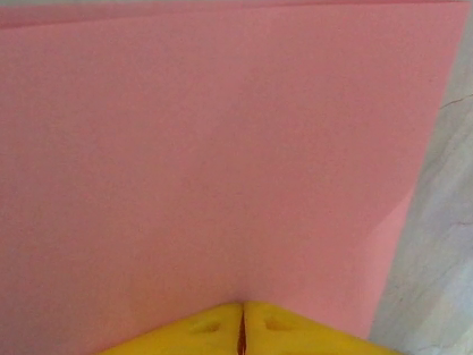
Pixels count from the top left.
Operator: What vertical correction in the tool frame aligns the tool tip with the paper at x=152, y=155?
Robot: 4.5 cm up
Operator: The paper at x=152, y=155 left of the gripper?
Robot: Yes
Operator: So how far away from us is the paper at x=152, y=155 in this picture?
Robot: 6.3 cm
